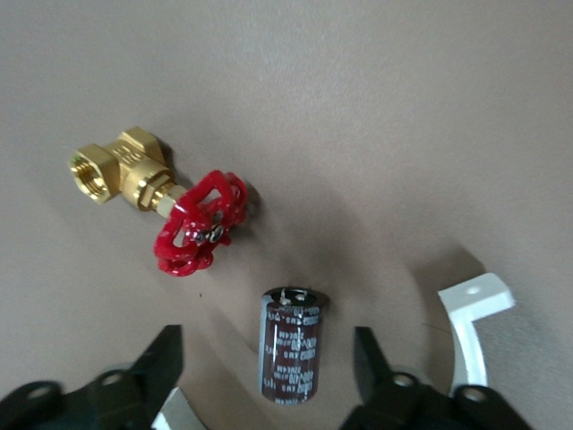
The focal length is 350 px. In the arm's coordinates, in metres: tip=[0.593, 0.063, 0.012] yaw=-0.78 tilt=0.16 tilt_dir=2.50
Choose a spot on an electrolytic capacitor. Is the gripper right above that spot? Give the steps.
Electrolytic capacitor: pixel (288, 342)
Spot straight below the gripper: (267, 350)
Gap right in the image: about 0.012 m
Gap up in the image: about 0.008 m
Image right, in the arm's axes = (cos(yaw), sin(yaw)) = (cos(-0.78), sin(-0.78)) = (0.711, -0.703)
Image up, in the arm's axes = (-sin(yaw), cos(yaw)) = (0.703, 0.711)
Move = gap right * image right + gap up * image up = 0.012 * (0.711, -0.703) + 0.008 * (0.703, 0.711) = (0.014, -0.003) m
New position = tip + move = (0.593, 0.063) + (0.014, -0.003) = (0.607, 0.060) m
Length of the move = sqrt(0.014^2 + (-0.003)^2) = 0.014 m
Lined up (within 0.02 m)? 0.014 < 0.02, so yes
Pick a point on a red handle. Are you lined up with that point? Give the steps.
Red handle: pixel (168, 247)
Spot straight below the gripper: (267, 350)
Gap right in the image: about -0.030 m
Gap up in the image: about 0.055 m
Image right, in the arm's axes = (cos(yaw), sin(yaw)) = (cos(-0.78), sin(-0.78)) = (0.711, -0.703)
Image up, in the arm's axes = (-sin(yaw), cos(yaw)) = (0.703, 0.711)
Move = gap right * image right + gap up * image up = -0.030 * (0.711, -0.703) + 0.055 * (0.703, 0.711) = (0.017, 0.060) m
New position = tip + move = (0.593, 0.063) + (0.017, 0.060) = (0.610, 0.123) m
Length of the move = sqrt(0.017^2 + 0.060^2) = 0.062 m
Lined up (within 0.02 m)? 0.062 >= 0.02, so no
